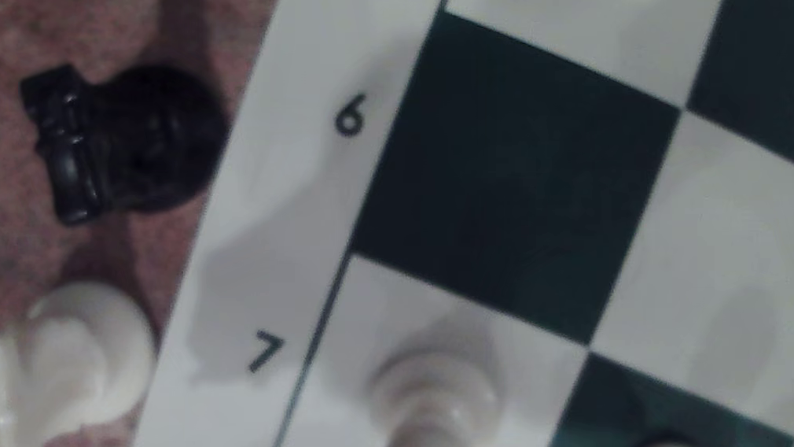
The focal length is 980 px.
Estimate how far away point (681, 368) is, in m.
0.136
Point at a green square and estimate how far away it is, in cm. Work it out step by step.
Location: (527, 145)
Edges: (393, 129), (636, 225)
Size in the image = sqrt((636 - 393)**2 + (225 - 129)**2) = 261 px
Physical size ~ 3.7 cm
Distance = focal length * physical size / size in the image = 980 * 3.7 / 261 = 13.9 cm
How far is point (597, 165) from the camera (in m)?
0.131
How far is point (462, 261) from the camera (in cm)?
13.6
